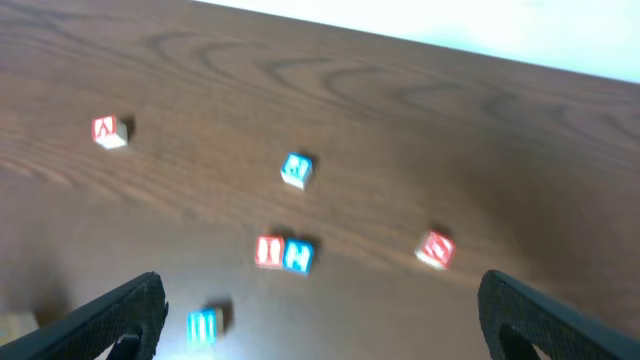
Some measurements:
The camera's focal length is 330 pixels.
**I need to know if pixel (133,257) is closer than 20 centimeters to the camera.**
no

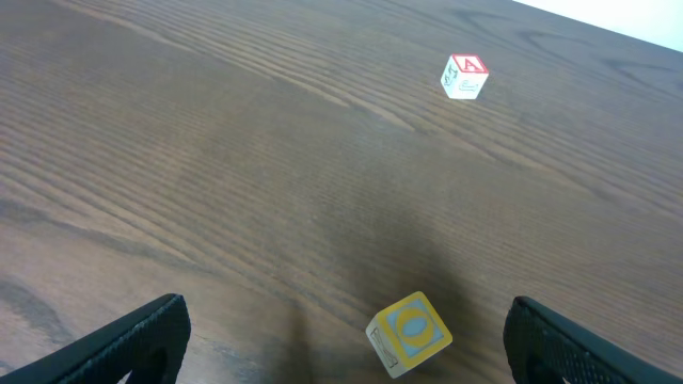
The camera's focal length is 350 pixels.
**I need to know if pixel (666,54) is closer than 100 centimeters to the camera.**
yes

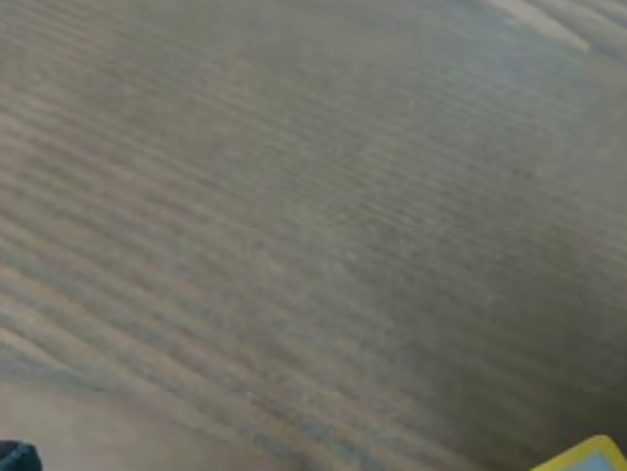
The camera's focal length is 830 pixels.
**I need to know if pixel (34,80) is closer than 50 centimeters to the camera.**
yes

